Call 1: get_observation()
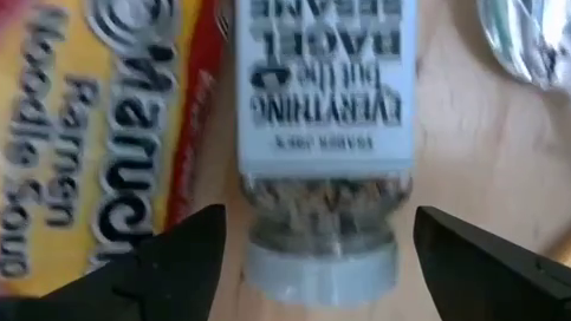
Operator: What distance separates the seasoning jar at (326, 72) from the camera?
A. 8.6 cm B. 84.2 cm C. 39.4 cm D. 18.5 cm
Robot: A.
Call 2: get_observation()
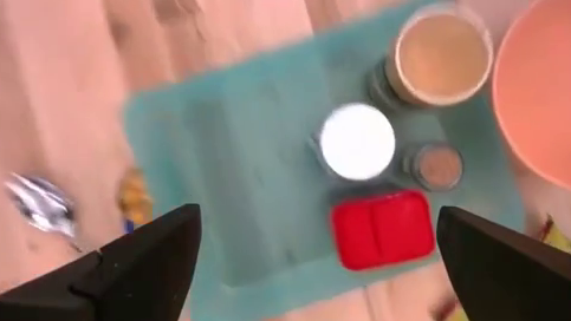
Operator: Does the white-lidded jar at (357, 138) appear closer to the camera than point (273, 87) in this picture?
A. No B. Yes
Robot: B.
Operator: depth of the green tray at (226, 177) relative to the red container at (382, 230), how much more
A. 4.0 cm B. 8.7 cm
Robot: B.
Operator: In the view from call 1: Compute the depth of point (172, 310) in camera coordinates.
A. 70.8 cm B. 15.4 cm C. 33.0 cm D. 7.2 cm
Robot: D.
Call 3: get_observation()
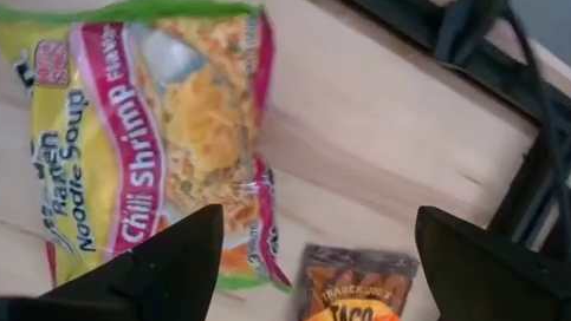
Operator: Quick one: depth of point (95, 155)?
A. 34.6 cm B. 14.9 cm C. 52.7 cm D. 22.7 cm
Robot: B.
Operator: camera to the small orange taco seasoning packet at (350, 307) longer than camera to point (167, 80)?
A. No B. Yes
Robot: B.
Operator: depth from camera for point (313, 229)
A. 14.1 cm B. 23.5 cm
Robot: B.
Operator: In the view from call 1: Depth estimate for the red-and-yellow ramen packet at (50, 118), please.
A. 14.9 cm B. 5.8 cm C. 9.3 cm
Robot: C.
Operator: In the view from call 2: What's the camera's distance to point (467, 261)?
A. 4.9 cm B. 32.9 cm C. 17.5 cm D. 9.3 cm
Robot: D.
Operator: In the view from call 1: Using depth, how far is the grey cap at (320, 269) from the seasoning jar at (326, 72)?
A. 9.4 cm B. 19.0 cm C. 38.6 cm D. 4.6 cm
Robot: D.
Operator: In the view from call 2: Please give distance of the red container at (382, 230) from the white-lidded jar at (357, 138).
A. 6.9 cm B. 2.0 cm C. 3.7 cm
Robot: A.
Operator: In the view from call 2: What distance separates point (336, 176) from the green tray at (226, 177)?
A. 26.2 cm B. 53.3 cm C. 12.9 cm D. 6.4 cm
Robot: C.
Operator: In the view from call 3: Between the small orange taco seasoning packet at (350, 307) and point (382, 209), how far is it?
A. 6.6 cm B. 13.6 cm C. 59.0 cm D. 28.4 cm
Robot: A.
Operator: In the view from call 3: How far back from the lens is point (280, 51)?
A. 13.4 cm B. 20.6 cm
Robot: B.
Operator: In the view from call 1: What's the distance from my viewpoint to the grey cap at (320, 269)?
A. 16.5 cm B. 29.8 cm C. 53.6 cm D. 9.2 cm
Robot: D.
